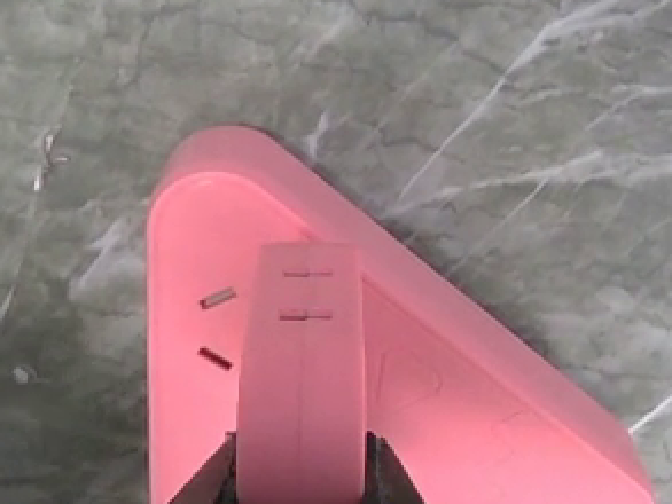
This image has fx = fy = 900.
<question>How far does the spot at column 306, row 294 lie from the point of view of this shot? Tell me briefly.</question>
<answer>Around 14cm.</answer>
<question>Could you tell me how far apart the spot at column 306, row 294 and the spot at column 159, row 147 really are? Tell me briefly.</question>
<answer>Looks like 7cm.</answer>
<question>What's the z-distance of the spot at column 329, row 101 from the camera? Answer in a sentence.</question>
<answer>It's 20cm away.</answer>
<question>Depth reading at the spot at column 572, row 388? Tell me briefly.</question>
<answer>Maybe 22cm.</answer>
